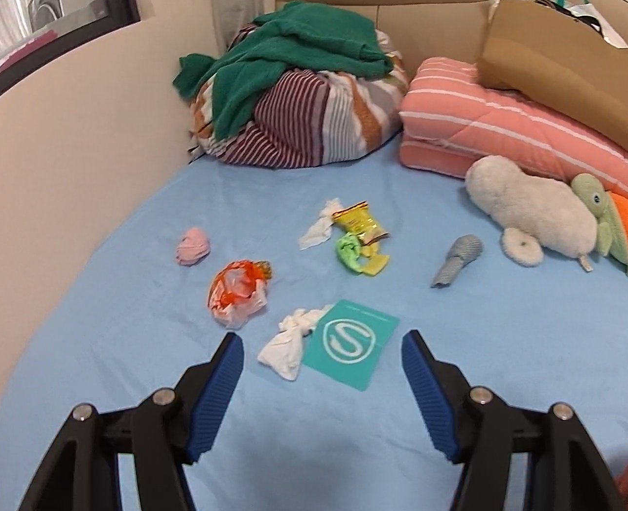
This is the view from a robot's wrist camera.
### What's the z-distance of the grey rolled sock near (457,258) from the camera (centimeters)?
41.6

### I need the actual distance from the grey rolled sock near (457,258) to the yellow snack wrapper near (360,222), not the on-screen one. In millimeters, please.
174

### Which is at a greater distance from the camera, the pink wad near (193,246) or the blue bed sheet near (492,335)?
pink wad

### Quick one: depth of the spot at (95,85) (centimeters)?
49.9

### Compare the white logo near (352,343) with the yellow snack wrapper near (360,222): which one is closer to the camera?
white logo

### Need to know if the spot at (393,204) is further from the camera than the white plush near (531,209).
yes

